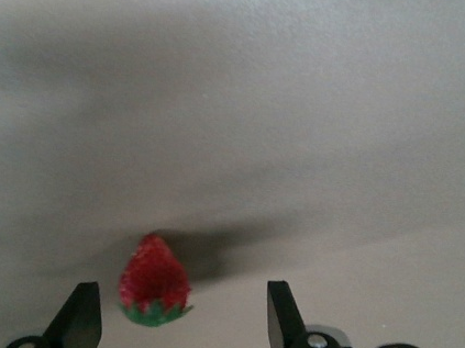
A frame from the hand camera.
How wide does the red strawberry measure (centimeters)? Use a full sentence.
The width across the red strawberry works out to 3.0cm.
